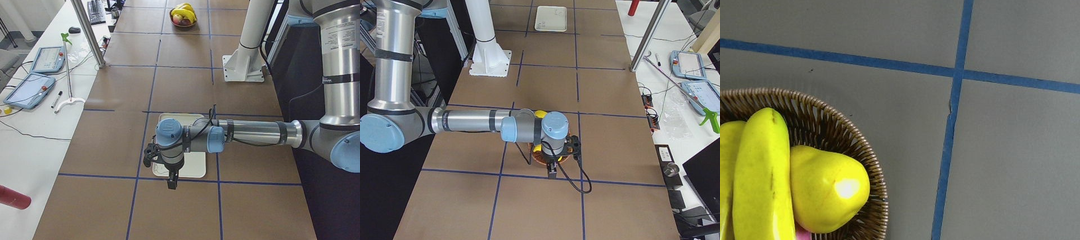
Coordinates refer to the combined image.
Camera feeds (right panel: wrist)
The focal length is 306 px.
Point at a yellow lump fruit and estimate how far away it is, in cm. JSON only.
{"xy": [826, 187], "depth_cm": 25.9}
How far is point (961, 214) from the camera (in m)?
0.338
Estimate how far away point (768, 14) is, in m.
0.332
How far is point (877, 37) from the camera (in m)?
0.331
